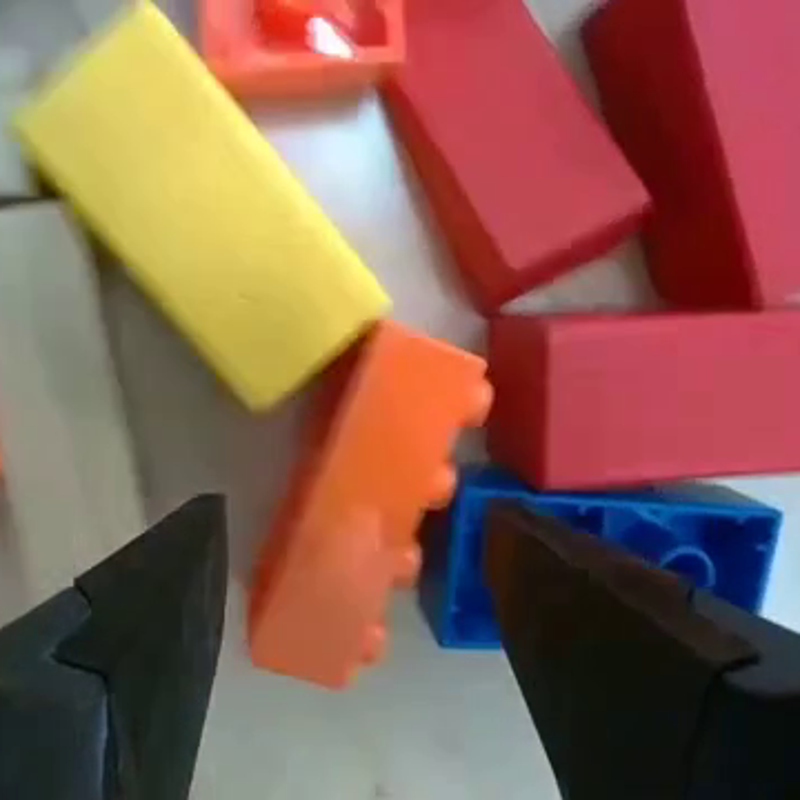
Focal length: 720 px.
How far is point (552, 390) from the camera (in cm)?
12.2
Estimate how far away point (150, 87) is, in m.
0.11
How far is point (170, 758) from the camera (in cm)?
8.1
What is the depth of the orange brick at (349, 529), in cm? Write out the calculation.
Actual size ≈ 6.3 cm
Edges: (292, 674), (427, 336)
Size in pixels = sqrt((427 - 292)^2 + (674 - 336)^2) = 364 px
Distance = focal length * actual size / size in pixels = 720 * 6.3 / 364 = 12.5 cm
